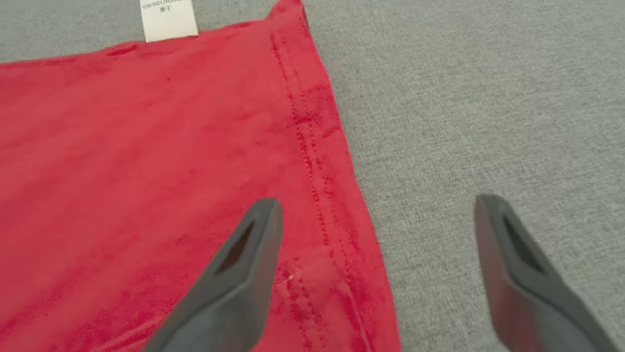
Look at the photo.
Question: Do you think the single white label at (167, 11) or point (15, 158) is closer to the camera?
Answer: point (15, 158)

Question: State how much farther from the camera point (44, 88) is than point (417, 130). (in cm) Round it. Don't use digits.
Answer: four centimetres

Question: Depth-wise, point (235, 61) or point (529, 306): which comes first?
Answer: point (529, 306)

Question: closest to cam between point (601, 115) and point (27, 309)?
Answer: point (27, 309)

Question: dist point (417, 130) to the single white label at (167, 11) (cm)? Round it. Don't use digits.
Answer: fourteen centimetres

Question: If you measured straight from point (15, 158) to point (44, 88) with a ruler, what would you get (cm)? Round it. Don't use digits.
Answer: five centimetres

